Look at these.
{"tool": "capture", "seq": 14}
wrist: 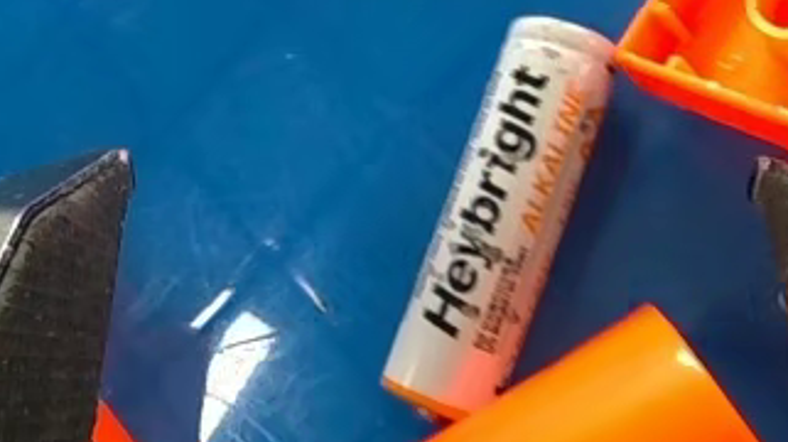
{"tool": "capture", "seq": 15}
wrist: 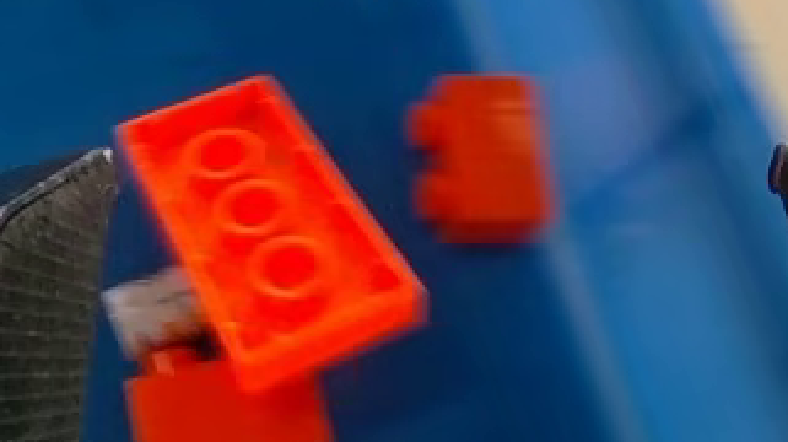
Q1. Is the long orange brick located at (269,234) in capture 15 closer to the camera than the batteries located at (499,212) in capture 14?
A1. nope

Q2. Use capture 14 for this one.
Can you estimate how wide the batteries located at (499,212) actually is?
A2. 1.4 cm

